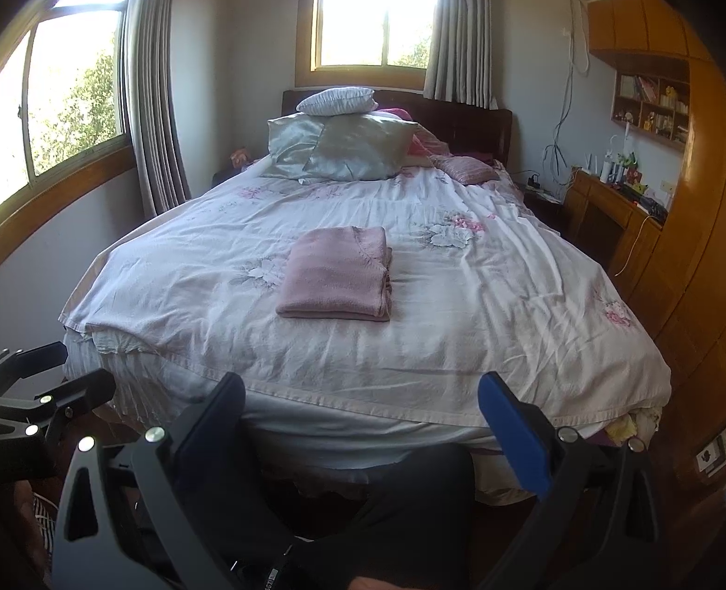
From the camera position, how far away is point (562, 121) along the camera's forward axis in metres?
1.65

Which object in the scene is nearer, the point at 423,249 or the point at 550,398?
the point at 550,398

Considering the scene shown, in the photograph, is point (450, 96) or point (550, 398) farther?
point (450, 96)

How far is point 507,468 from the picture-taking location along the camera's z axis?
423 millimetres

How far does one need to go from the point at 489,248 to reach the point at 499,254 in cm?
3.6

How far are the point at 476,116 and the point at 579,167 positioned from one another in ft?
3.75

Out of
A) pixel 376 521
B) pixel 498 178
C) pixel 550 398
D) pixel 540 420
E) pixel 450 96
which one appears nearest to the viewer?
pixel 540 420

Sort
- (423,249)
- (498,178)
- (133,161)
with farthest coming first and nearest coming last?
(498,178), (133,161), (423,249)

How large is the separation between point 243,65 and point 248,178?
1524 millimetres

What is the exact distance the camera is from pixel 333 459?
473 millimetres

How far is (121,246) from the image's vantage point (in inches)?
24.86

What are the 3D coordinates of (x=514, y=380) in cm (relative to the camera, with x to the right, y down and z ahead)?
(27.1, 15.2, 44.3)

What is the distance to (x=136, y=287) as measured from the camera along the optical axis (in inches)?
20.45

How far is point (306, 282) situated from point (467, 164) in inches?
50.83

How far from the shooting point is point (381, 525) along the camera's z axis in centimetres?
29.5

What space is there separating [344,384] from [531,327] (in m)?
0.40

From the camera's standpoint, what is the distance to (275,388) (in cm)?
45.8

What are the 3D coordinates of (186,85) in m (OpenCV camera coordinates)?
(-1.176, -1.402, 1.223)

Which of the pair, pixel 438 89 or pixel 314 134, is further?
pixel 438 89

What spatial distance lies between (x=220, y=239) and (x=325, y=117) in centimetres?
91.4

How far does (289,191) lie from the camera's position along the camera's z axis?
1.09 metres

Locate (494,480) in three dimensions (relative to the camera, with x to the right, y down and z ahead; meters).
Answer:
(0.266, 0.375, 0.438)

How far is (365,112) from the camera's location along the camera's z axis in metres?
1.27
